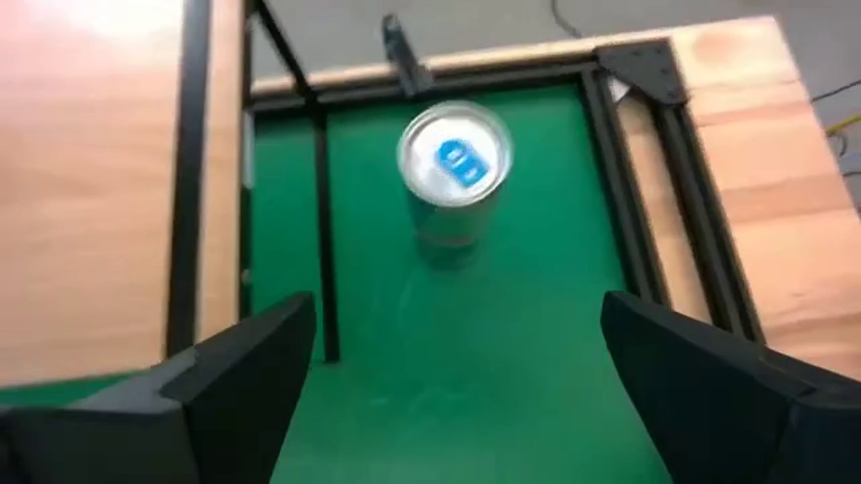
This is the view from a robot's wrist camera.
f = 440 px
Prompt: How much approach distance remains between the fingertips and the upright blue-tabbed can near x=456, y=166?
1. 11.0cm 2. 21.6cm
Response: 1

